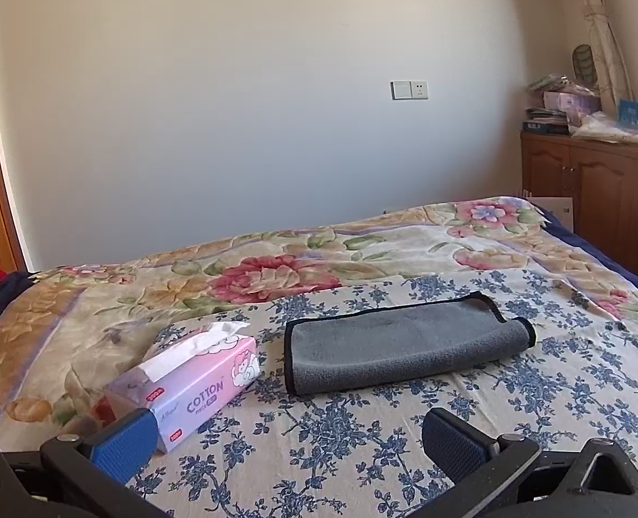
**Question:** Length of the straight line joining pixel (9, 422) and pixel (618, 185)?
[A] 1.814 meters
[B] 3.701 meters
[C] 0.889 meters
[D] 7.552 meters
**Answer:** A

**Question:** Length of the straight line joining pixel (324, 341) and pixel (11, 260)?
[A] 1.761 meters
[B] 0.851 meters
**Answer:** A

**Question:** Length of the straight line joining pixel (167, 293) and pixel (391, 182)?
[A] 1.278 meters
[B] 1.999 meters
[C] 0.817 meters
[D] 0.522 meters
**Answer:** A

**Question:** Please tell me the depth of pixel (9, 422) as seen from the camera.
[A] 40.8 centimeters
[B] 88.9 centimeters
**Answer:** A

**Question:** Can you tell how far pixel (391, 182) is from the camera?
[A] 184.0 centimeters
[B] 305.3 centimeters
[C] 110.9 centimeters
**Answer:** A

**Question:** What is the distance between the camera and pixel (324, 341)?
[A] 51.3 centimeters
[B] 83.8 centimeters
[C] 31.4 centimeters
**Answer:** A

